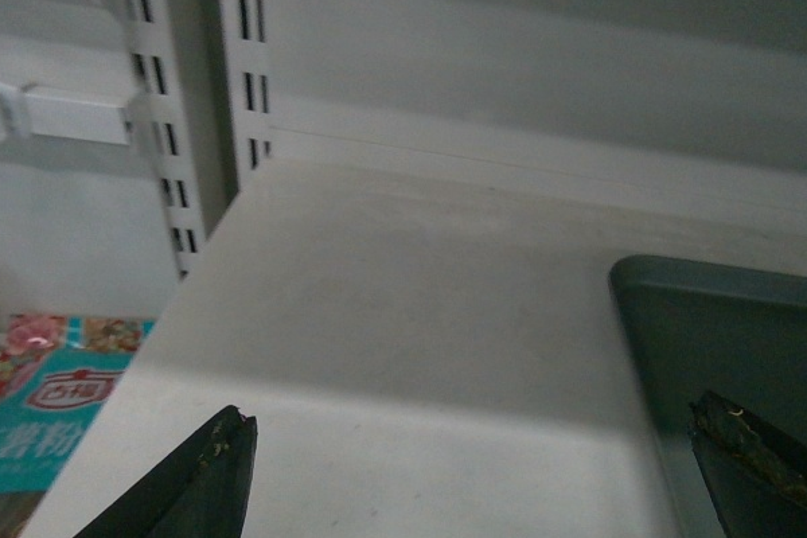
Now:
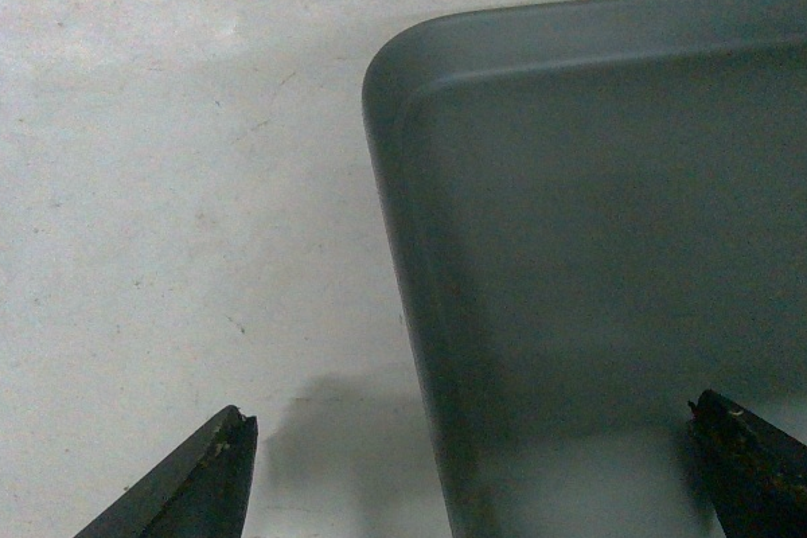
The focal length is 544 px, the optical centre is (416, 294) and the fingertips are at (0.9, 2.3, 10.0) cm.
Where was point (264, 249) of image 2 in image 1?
[551, 330]
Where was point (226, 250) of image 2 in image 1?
[534, 326]
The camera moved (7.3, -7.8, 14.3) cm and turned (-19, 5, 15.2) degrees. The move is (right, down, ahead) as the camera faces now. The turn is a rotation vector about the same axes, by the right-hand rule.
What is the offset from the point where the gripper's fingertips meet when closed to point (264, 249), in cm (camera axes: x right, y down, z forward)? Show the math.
Match in image 1: (551, 330)
Lens distortion: small
Without the rotation = (551, 330) rotated by (19, -5, -15.2) degrees = (487, 117)
Parallax in x = 487 - 264 = 223 px
Pixels from centre = 487 - 416 = 71 px
Depth = (focal length * move right - pixels from centre * move ahead) / parallax = (544 * 7.3 - 71 * 14.3) / 223 = (3971.2 - 1015.3) / 223 = 2955.9 / 223 = 13.3 cm
Right of the camera = (x - centre x) * depth / focal length = (264 - 416) * 13.3 / 544 = -3.7 cm
Down from the camera = (y - centre y) * depth / focal length = (249 - 294) * 13.3 / 544 = -1.1 cm
From the fingertips = (right, down, depth) - fingertips = (-3.7, -1.1, 13.3) - (0.9, 2.3, 10.0) = (-4.6, -3.4, 3.3) cm
If I closed now, would that point be between the fingertips? no
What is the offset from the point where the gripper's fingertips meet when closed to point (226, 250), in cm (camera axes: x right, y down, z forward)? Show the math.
Match in image 1: (534, 326)
Lens distortion: small
Without the rotation = (534, 326) rotated by (19, -5, -15.2) degrees = (469, 117)
Parallax in x = 469 - 226 = 243 px
Pixels from centre = 469 - 416 = 53 px
Depth = (focal length * move right - pixels from centre * move ahead) / parallax = (544 * 7.3 - 53 * 14.3) / 243 = (3971.2 - 757.9) / 243 = 3213.3 / 243 = 13.2 cm
Right of the camera = (x - centre x) * depth / focal length = (226 - 416) * 13.2 / 544 = -4.6 cm
Down from the camera = (y - centre y) * depth / focal length = (250 - 294) * 13.2 / 544 = -1.1 cm
From the fingertips = (right, down, depth) - fingertips = (-4.6, -1.1, 13.2) - (0.9, 2.3, 10.0) = (-5.5, -3.4, 3.2) cm
If I closed now, would that point be between the fingertips? no
